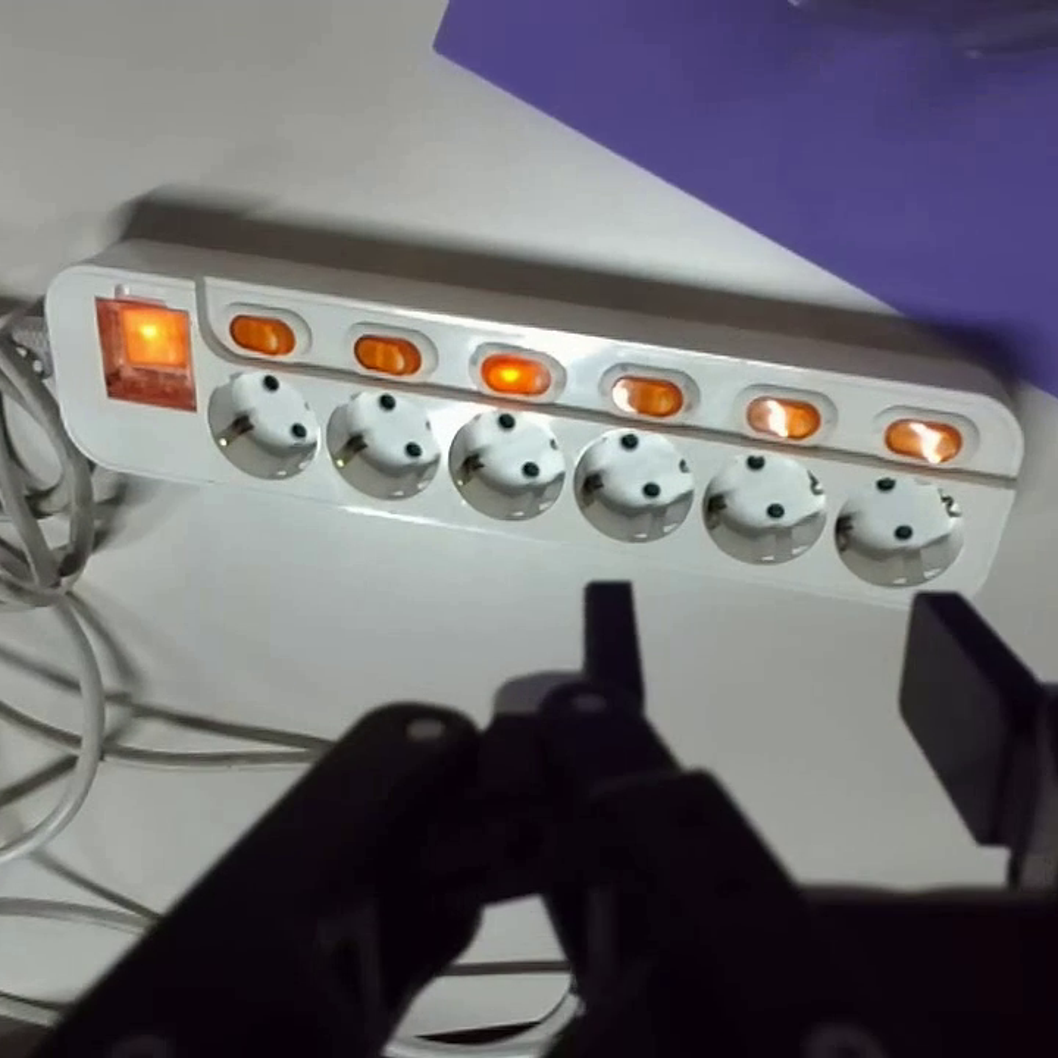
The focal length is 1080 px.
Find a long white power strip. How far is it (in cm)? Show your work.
Pixel: (689, 445)
Endpoints: (52, 352), (1011, 495)
Span in pixels = √((1011 − 52)² + (495 − 352)²) = 970 px
Physical span ≈ 30.8 cm
Distance = focal length × physical span ÷ span in pixels = 1080 × 30.8 ÷ 970 = 34.3 cm
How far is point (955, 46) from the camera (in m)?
0.307
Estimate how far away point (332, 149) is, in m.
0.350
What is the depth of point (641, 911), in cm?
9.2
